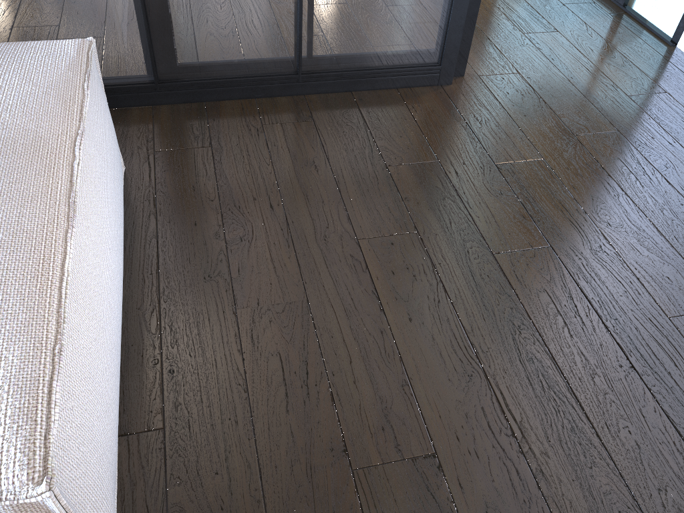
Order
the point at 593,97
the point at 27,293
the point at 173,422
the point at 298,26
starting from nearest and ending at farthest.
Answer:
1. the point at 27,293
2. the point at 173,422
3. the point at 298,26
4. the point at 593,97

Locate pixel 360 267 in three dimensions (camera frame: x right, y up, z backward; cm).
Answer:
(4, -2, -132)

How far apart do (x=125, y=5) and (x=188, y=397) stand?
1.06 meters

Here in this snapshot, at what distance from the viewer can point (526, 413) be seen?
1089 mm

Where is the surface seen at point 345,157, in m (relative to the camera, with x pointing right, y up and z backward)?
(0.01, 0.28, -1.61)

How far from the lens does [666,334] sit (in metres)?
1.24

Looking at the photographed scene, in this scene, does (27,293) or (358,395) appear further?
(358,395)

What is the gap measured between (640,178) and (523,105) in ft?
1.41

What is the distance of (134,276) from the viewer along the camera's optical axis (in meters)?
1.26

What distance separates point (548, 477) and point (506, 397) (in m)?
0.16

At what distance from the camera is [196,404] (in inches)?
41.8

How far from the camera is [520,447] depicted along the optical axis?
104cm

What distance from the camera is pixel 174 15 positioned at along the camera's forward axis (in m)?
1.58

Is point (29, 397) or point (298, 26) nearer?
point (29, 397)

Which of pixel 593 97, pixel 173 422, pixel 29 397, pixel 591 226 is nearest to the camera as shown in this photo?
pixel 29 397

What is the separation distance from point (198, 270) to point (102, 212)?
306 mm

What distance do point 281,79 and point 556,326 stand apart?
1.07 meters

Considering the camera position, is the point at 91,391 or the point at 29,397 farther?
the point at 91,391

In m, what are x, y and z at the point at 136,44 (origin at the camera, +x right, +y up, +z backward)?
(-0.56, 0.59, -1.61)

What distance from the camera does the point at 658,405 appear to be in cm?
112

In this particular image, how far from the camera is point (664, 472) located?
40.3 inches

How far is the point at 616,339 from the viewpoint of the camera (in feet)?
4.01

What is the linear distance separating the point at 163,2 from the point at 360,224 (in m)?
0.79
